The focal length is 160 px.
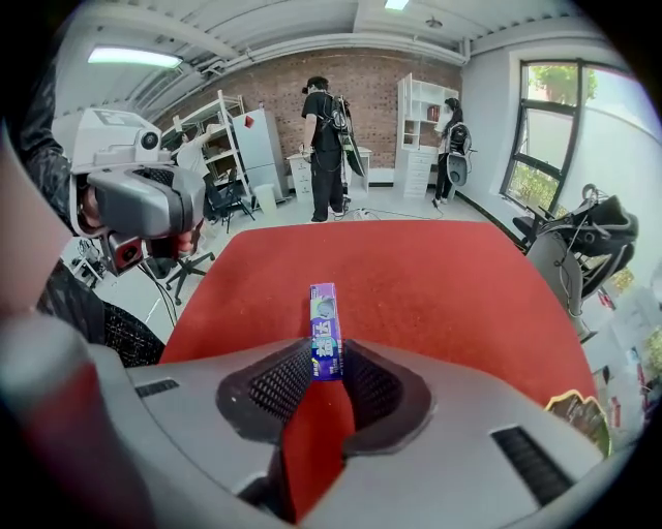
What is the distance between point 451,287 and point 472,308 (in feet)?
0.120

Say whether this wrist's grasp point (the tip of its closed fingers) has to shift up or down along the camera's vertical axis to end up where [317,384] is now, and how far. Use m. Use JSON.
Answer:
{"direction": "down", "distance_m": 0.053}

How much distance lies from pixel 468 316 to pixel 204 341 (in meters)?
0.307

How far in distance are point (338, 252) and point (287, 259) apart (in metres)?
0.080

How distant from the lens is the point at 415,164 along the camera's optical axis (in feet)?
6.584

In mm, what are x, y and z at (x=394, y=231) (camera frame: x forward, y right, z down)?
(267, 116, -54)

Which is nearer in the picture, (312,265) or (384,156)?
(312,265)

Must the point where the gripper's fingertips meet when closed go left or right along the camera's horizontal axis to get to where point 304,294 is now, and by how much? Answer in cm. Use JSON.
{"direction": "left", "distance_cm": 2.4}

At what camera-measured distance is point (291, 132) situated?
2.217m

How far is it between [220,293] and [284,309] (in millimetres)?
106

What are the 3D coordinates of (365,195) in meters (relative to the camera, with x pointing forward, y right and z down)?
(2.356, 0.567, -1.056)

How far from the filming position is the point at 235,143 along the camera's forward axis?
6.066ft

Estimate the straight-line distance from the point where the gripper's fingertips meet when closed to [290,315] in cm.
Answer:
7.2

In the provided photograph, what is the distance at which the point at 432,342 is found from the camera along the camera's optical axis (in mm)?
128

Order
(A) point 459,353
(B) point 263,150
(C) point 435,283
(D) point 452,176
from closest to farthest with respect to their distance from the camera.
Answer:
(A) point 459,353 < (C) point 435,283 < (D) point 452,176 < (B) point 263,150

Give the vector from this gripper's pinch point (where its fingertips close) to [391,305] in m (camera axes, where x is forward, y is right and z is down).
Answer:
(0.058, 0.076, -0.004)

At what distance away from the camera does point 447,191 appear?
2.028 m

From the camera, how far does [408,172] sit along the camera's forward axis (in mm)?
2099

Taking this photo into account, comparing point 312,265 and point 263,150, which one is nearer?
point 312,265

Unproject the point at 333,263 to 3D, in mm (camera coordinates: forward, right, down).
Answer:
(221, 5, 3)

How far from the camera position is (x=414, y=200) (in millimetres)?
2262

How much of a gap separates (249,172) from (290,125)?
1.073 m

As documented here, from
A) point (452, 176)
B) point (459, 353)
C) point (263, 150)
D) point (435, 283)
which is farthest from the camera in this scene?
point (263, 150)

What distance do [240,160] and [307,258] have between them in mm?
2803

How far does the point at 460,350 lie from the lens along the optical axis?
0.379 ft

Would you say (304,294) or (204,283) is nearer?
(304,294)

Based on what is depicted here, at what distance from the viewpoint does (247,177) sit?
7.530ft
